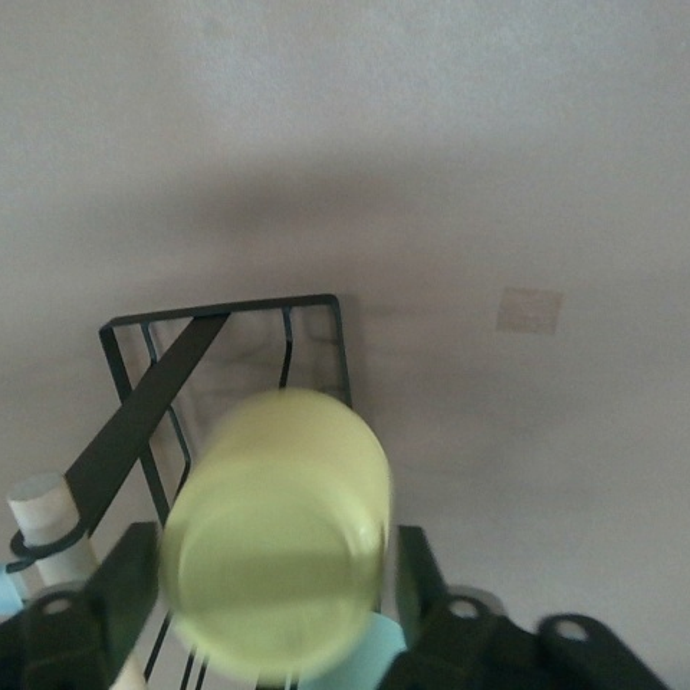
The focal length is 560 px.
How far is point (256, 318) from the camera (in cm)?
29.9
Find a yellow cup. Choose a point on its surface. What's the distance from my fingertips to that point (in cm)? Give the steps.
Where the fingertips would meet: pixel (280, 549), depth ≈ 16.4 cm
Yellow cup: pixel (273, 545), depth ≈ 13.4 cm
Forward = object depth − fingertip depth = 13.4 − 16.4 = -3.0 cm
Right of the fingertips ≈ 0.0 cm
Down from the fingertips ≈ -1.2 cm
Distance = √(forward² + right² + down²) = √((-3.0)² + 0.0² + (-1.2)²) = 3.2 cm
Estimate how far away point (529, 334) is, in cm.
28.8
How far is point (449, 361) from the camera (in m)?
0.298
